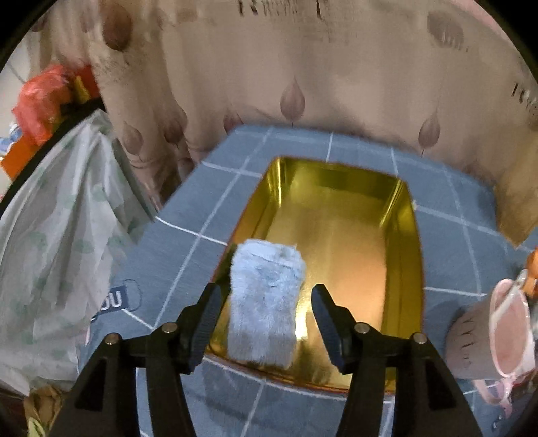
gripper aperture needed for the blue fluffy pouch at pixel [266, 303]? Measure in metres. 0.055
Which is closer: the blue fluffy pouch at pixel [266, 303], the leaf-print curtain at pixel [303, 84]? blue fluffy pouch
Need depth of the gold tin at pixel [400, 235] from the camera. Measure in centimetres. 20.0
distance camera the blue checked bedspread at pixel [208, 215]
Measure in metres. 0.260
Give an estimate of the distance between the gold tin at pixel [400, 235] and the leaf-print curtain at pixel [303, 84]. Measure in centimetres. 29.9
